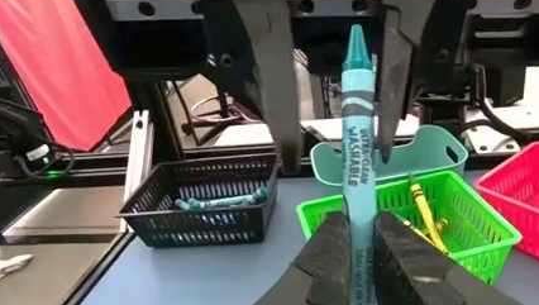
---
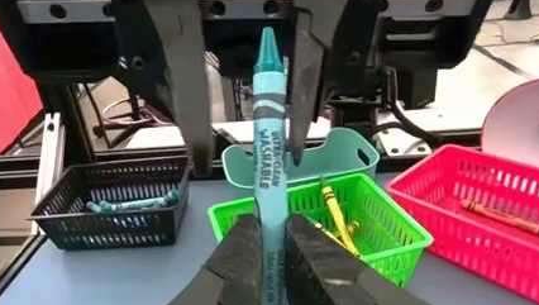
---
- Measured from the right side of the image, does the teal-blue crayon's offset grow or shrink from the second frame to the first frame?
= shrink
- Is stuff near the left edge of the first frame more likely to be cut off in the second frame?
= yes
